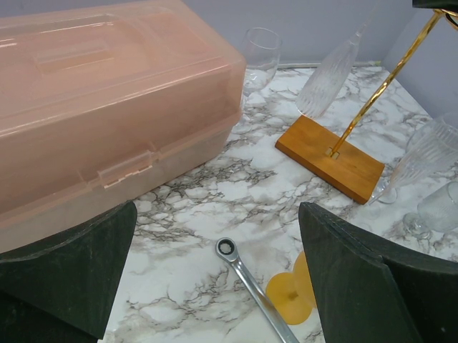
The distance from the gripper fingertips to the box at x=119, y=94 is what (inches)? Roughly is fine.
About 9 inches.

